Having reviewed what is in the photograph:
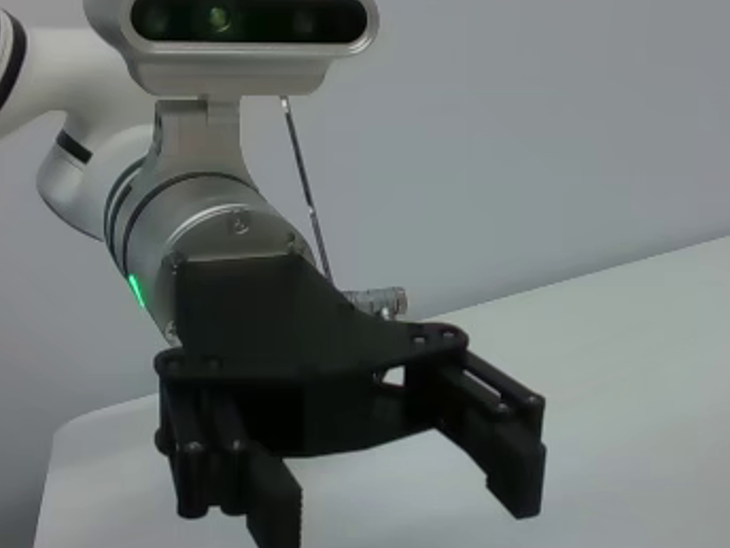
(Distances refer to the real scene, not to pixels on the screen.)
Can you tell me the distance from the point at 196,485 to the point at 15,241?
54.5cm

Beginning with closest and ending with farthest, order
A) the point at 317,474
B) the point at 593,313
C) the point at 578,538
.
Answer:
the point at 578,538
the point at 317,474
the point at 593,313

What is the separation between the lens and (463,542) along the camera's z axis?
0.532 meters

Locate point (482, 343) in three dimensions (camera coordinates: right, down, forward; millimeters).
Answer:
(74, 43, 803)

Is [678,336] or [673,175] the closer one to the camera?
[678,336]

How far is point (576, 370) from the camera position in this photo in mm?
708

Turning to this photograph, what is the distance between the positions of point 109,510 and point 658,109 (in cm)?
47.3

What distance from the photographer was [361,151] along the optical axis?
2.857 ft

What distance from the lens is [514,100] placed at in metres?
0.880

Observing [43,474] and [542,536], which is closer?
[542,536]

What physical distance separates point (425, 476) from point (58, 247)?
348 mm

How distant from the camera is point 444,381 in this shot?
1.211ft

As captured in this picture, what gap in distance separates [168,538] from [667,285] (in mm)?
383

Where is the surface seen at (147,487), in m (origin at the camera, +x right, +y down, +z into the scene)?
(-0.115, 0.113, 0.687)

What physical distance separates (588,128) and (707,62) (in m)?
0.097

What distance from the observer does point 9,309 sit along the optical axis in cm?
85.1

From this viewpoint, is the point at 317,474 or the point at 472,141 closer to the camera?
the point at 317,474

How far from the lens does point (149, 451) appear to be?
746mm

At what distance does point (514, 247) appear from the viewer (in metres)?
0.902

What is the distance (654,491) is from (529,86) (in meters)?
0.408

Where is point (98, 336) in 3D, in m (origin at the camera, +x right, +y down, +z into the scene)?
(-0.176, 0.042, 0.865)

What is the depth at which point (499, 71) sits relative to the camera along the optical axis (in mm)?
874

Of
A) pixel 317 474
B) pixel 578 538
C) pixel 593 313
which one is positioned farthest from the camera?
pixel 593 313
